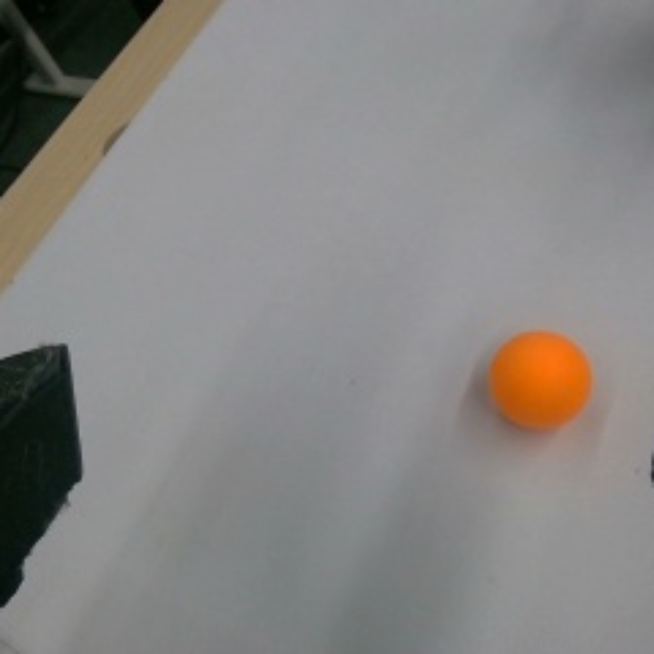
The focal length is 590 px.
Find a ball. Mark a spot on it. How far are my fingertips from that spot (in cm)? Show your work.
Where the fingertips would meet: pixel (363, 366), depth ~ 11.4 cm
Ball: pixel (538, 377), depth ~ 23.0 cm
Ahead = object depth - fingertip depth = 23.0 - 11.4 = 11.6 cm
Right of the fingertips ~ 7.8 cm
Down from the fingertips ~ 1.2 cm
Distance = sqrt(ahead**2 + right**2 + down**2) = sqrt(11.6**2 + 7.8**2 + 1.2**2) = 14.0 cm
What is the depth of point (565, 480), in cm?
24.3
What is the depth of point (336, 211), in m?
0.348
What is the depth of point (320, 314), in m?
0.315
